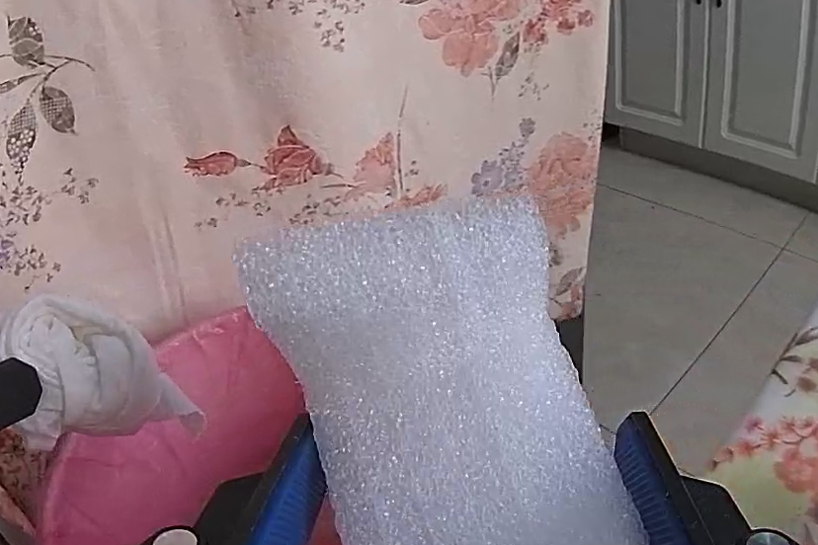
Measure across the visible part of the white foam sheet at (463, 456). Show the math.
Physical size ~ 5.0 cm
Edge pixels: (332, 503), (591, 412)
Size in the image = sqrt((591 - 332)**2 + (503 - 412)**2) = 275 px
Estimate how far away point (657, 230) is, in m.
1.608
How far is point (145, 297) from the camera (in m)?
0.357
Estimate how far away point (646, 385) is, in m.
1.162
